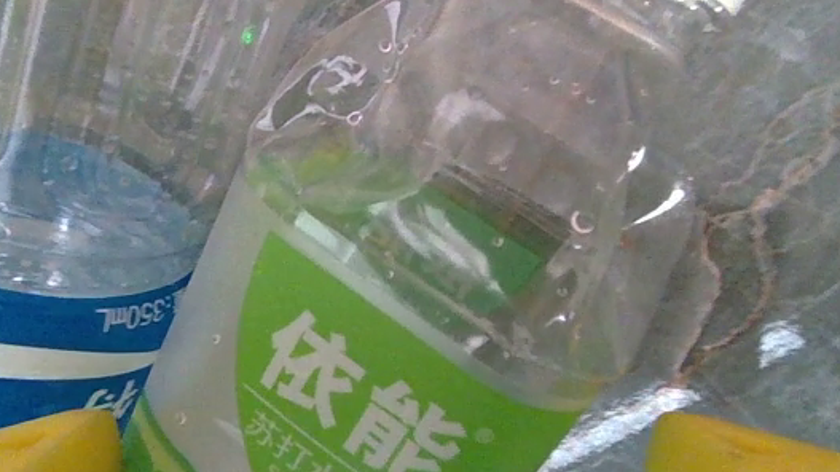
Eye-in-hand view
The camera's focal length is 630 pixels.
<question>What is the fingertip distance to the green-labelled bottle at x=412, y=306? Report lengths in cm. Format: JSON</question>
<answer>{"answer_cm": 3.5}</answer>
